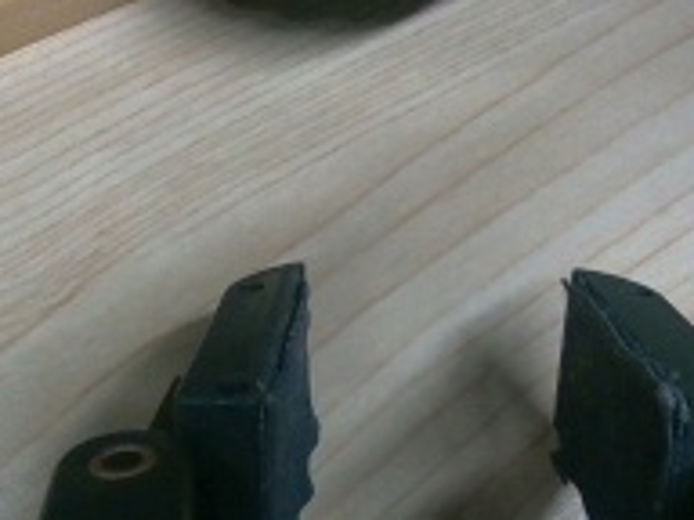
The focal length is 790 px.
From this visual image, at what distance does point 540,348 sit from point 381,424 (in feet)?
0.088

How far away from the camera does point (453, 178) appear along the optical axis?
129 millimetres

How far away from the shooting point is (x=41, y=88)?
0.134 m

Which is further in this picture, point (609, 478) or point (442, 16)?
point (442, 16)

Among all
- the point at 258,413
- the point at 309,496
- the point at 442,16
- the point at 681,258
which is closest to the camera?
the point at 258,413

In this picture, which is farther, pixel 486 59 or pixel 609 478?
pixel 486 59

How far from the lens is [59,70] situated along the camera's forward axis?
13.6 cm

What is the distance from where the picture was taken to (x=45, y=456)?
10.6cm

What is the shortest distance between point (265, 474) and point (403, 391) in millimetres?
43

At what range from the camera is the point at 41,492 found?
0.104 meters

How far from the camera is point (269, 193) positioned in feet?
0.414

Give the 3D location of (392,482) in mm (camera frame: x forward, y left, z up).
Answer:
(106, -6, -31)

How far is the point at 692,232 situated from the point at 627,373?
6.0cm

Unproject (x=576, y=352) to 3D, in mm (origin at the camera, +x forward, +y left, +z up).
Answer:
(89, -26, -11)

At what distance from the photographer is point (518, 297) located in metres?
0.119

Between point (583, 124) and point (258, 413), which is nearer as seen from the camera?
point (258, 413)

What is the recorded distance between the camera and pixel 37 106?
0.132 metres

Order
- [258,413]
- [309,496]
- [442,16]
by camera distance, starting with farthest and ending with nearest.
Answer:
[442,16], [309,496], [258,413]

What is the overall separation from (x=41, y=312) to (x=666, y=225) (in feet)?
0.322

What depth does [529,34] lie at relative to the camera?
0.144m

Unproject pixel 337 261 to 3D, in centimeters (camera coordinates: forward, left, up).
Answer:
(12.1, 0.1, 0.0)

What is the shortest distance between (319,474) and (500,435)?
1.03 inches

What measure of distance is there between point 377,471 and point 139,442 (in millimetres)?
44
